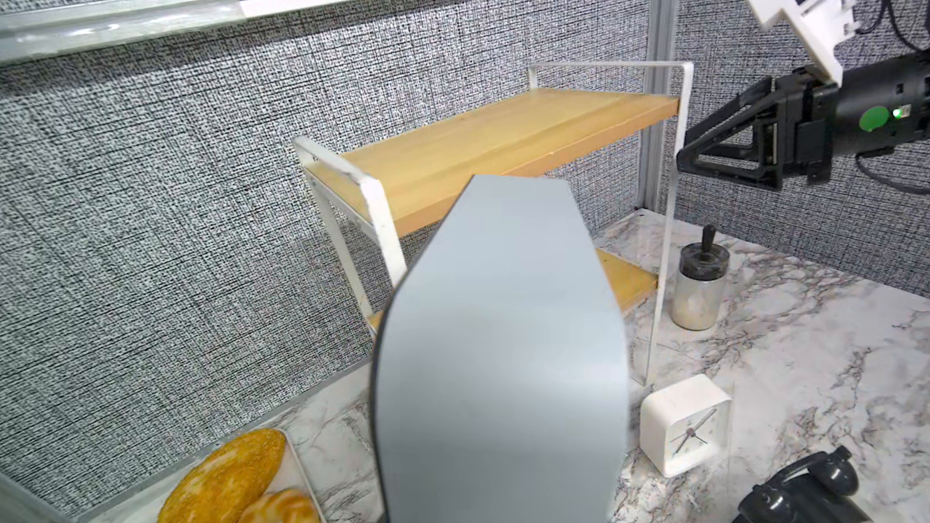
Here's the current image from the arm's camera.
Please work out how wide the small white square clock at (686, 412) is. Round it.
In reality, the small white square clock at (686, 412) is 10 cm wide.
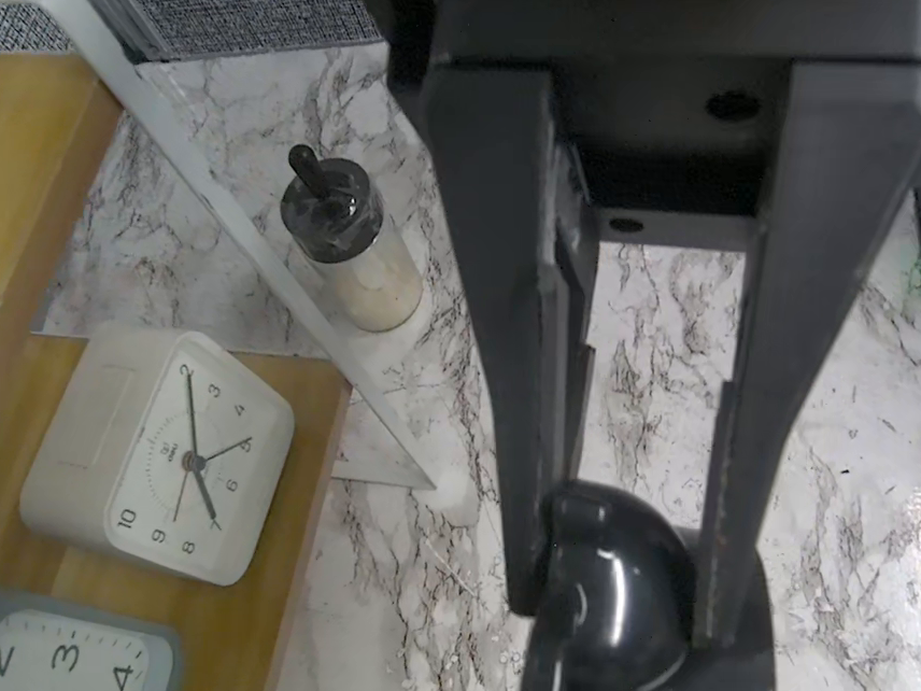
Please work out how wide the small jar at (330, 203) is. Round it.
In reality, the small jar at (330, 203) is 6 cm wide.
